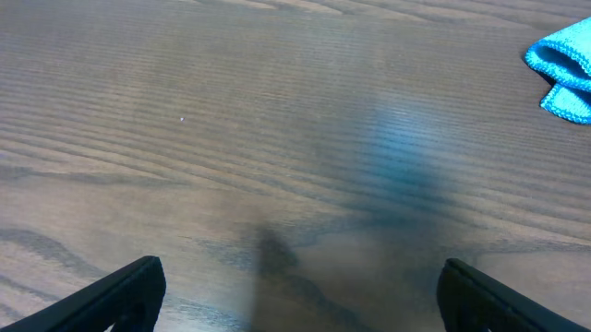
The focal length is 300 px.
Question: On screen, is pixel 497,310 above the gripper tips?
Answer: no

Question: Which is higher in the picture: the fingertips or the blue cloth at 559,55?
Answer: the blue cloth at 559,55

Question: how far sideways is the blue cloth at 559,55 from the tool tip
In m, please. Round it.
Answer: 0.19 m to the right

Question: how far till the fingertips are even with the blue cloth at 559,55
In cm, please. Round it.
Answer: 15 cm

